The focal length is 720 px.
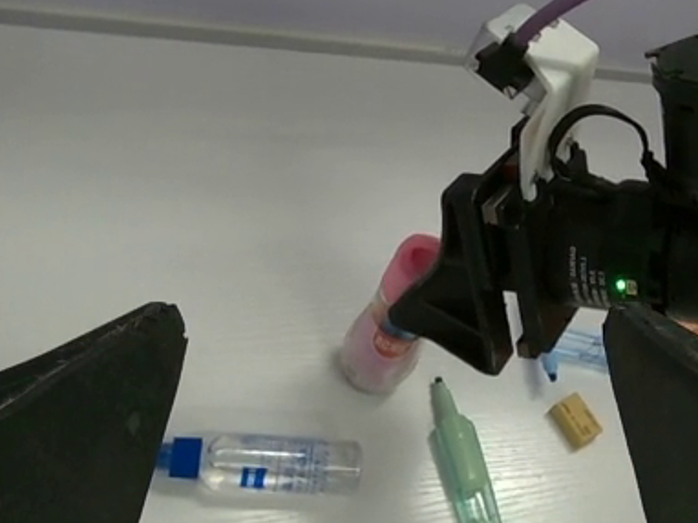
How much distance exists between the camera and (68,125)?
1.782 ft

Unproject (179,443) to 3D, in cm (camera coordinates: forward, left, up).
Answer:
(40.3, 9.1, -9.9)

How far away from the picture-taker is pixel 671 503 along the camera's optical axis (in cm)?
11.1

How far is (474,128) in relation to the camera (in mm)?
648

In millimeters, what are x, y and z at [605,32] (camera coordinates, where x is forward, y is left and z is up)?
(761, -285, 255)

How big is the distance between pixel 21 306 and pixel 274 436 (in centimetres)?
17.5

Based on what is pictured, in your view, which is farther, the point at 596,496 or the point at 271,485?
the point at 596,496

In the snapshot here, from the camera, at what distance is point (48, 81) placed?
0.564 meters

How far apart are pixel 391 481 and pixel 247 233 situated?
0.659 ft

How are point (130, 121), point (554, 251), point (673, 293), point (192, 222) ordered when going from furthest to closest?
point (130, 121) > point (192, 222) > point (554, 251) > point (673, 293)

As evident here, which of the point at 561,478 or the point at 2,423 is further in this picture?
the point at 561,478

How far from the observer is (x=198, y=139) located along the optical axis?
0.564 metres

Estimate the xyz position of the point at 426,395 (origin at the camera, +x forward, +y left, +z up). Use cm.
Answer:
(47.8, -5.3, -8.9)

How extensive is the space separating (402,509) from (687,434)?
34.9 centimetres

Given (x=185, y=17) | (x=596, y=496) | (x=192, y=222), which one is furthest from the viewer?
(x=185, y=17)

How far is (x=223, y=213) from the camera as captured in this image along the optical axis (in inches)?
20.80

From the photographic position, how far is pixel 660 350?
11.5cm

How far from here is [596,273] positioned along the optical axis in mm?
294

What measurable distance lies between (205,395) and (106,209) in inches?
6.10

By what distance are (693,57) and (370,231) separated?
33.5cm

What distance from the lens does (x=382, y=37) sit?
0.726m

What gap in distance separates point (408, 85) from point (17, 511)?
60.8 cm

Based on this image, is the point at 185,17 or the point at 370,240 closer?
the point at 370,240
